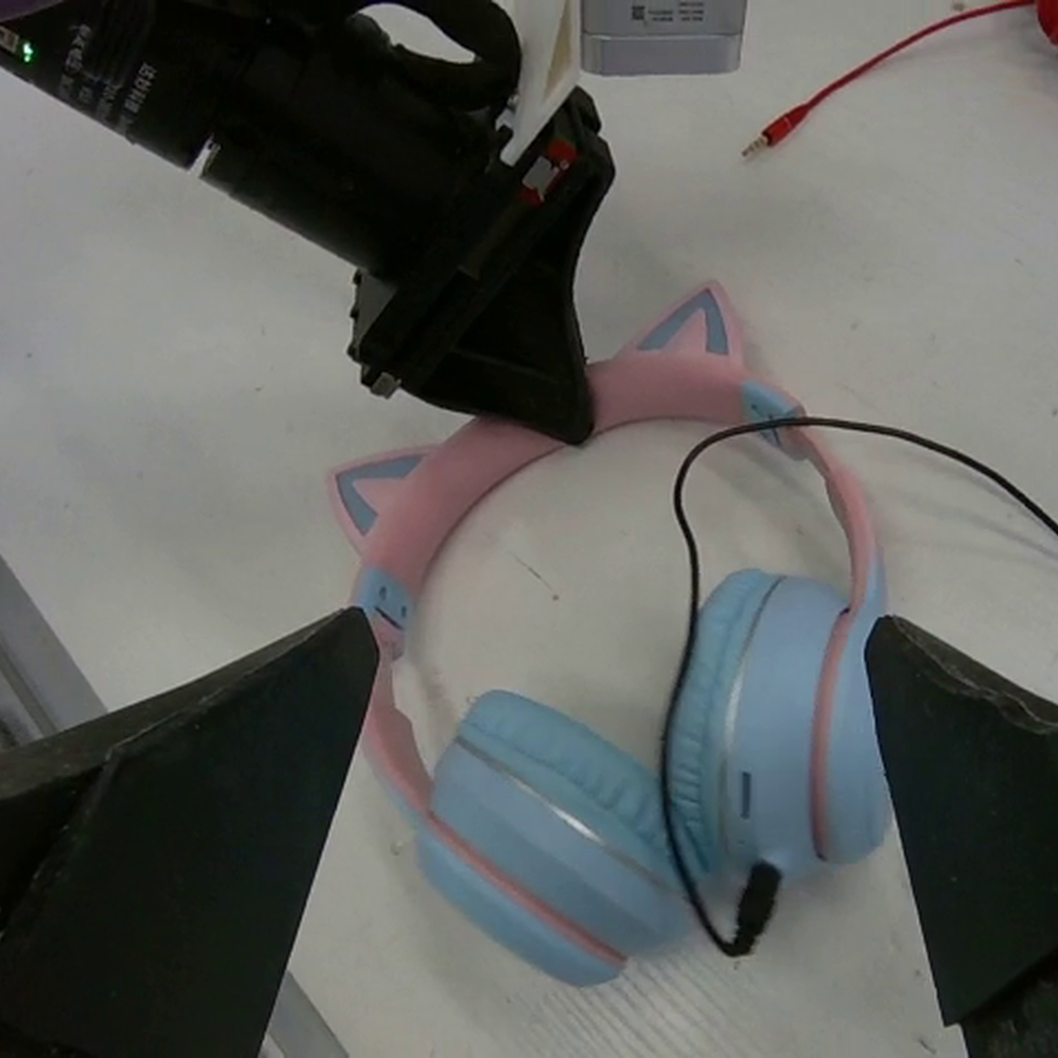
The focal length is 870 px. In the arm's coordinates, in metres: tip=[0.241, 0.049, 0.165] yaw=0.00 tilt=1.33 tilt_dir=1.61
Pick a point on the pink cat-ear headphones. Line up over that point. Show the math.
Pink cat-ear headphones: pixel (538, 821)
Going straight down, the gripper lands at: (683, 735)
Gap right in the picture ≈ -0.035 m
Gap up in the picture ≈ -0.021 m
Picture right, in the arm's axes = (cos(yaw), sin(yaw)) = (cos(0.00), sin(0.00)) = (1.000, 0.000)
Picture up, in the arm's axes = (-sin(yaw), cos(yaw)) = (0.000, 1.000)
Move = gap right · picture right + gap up · picture up = -0.035 · (1.000, 0.000) + (-0.021) · (0.000, 1.000) = (-0.035, -0.021) m
New position = tip + move = (0.241, 0.049) + (-0.035, -0.021) = (0.206, 0.028) m
Length of the move = √((-0.035)² + (-0.021)²) = 0.041 m
Lined up before moving (within 0.02 m)? 0.041 ≥ 0.02, so no
